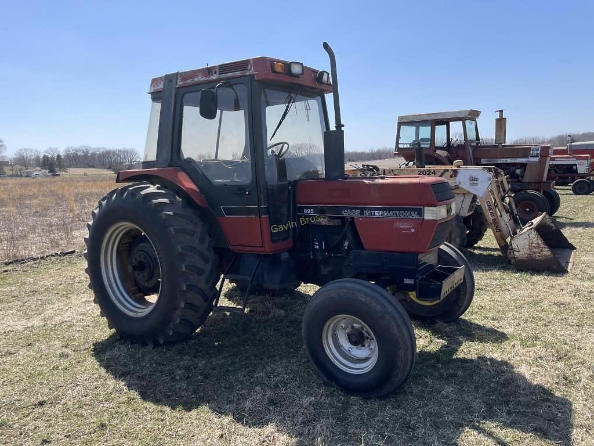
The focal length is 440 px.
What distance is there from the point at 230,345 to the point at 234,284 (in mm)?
1779

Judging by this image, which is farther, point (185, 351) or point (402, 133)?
point (402, 133)

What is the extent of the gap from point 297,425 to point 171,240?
175cm

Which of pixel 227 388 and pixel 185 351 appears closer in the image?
pixel 227 388

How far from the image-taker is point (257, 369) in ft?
11.6

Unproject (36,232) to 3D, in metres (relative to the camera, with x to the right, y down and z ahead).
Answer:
(-5.73, 0.21, 9.62)

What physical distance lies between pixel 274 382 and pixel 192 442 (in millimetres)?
807

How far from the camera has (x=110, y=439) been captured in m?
2.73

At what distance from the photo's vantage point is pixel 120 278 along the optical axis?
14.1 ft

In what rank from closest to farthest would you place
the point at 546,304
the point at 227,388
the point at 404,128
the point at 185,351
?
the point at 227,388 → the point at 185,351 → the point at 546,304 → the point at 404,128

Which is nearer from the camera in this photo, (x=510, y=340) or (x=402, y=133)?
(x=510, y=340)

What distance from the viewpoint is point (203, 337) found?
13.7ft

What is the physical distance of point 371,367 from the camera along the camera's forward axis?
10.1 ft

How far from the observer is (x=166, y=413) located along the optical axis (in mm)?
2984

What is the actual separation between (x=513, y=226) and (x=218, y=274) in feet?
16.8

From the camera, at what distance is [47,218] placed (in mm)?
12414

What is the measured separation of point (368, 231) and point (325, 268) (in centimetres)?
62

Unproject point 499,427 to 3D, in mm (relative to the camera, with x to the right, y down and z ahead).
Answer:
(1263, 1271, 2730)

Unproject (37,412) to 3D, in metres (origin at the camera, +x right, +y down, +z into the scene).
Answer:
(-1.78, 1.30, 3.01)

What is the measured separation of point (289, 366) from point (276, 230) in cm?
113

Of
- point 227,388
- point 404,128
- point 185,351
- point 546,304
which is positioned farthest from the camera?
point 404,128

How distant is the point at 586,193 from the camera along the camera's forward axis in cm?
1565

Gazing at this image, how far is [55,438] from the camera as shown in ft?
9.01
